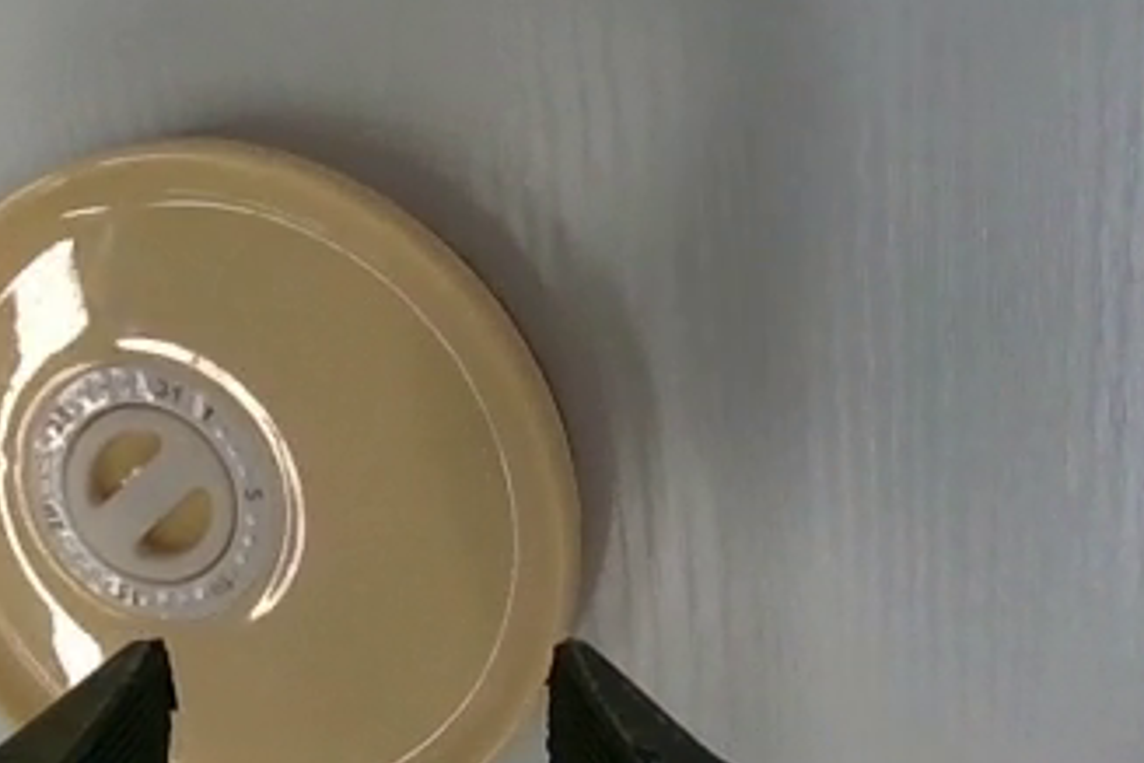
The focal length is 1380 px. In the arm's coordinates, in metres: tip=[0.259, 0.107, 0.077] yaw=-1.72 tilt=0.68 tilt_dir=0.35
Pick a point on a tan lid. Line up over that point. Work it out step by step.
Tan lid: at (218, 411)
Going straight down, the gripper lands at: (493, 515)
Gap right in the image ~ -0.043 m
Gap up in the image ~ 0.012 m
Image right, in the arm's axes = (cos(yaw), sin(yaw)) = (cos(-1.72), sin(-1.72)) = (-0.149, -0.989)
Image up, in the arm's axes = (-sin(yaw), cos(yaw)) = (0.989, -0.149)
Move = gap right * image right + gap up * image up = -0.043 * (-0.149, -0.989) + 0.012 * (0.989, -0.149) = (0.018, 0.041) m
Target = tip + move = (0.259, 0.107) + (0.018, 0.041) = (0.277, 0.148) m
Distance to move = sqrt(0.018**2 + 0.041**2) = 0.045 m
Lined up before moving (within 0.02 m)? 0.045 >= 0.02, so no
